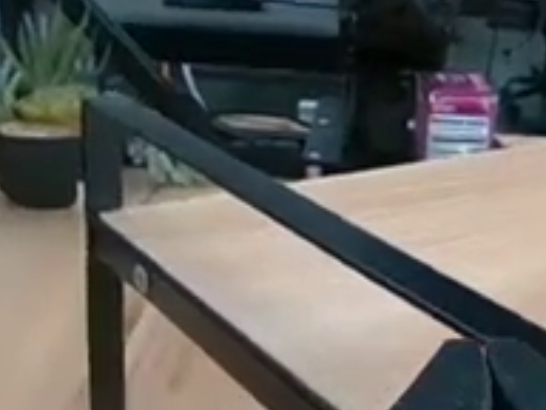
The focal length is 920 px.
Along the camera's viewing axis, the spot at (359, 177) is 30 centimeters out.
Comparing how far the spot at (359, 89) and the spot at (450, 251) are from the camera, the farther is the spot at (359, 89).
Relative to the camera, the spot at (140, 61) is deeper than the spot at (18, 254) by 16 centimeters.
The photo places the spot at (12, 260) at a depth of 60 centimeters.
